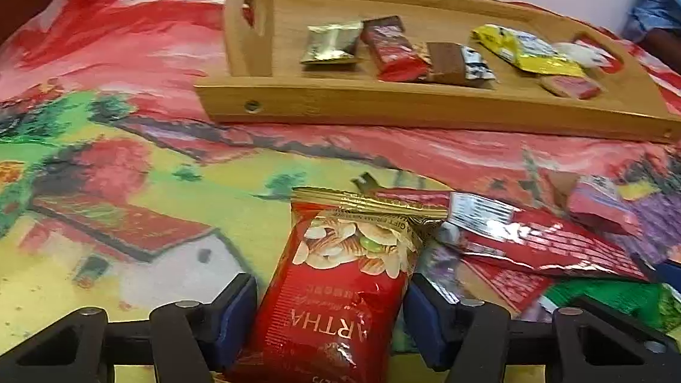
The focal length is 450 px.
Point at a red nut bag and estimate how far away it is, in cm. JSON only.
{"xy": [320, 334], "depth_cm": 11.4}
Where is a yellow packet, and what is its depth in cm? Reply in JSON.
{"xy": [520, 49], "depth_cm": 33.4}
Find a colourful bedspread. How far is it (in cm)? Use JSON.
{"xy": [83, 179], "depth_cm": 21.0}
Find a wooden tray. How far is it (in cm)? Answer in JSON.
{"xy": [267, 87], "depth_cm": 23.5}
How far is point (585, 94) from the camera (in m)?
0.316
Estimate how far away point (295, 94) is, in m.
0.240
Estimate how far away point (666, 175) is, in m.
0.265
